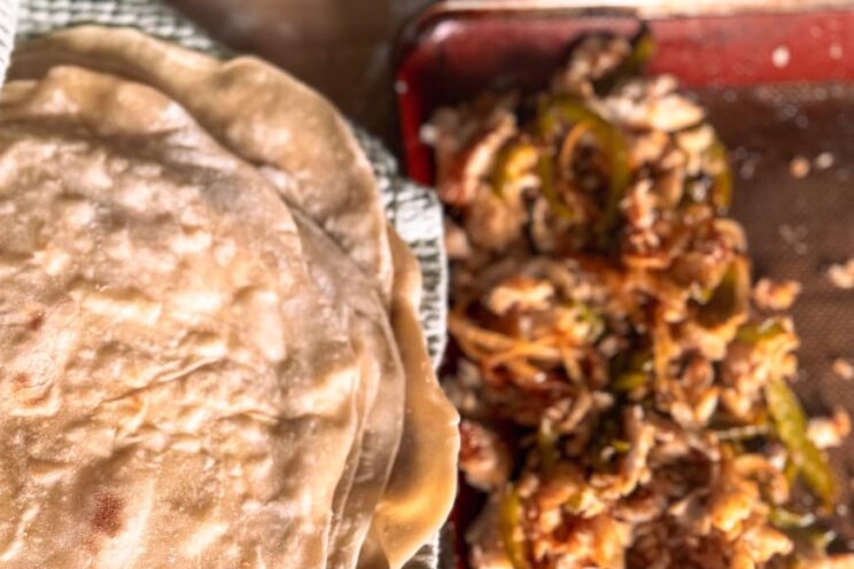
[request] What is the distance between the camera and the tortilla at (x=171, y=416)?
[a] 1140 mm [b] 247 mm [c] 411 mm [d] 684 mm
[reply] c
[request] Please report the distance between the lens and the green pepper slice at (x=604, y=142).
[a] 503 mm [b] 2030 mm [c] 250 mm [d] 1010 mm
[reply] a
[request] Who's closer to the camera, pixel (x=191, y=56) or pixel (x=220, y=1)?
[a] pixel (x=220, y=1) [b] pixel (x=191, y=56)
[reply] b
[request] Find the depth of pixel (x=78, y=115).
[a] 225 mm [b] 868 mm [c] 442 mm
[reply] c
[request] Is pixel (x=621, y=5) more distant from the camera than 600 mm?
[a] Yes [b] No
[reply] b
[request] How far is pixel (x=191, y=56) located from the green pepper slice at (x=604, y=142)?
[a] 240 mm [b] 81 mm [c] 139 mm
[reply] c
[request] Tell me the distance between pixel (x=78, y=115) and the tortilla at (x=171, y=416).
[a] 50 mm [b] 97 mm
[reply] b
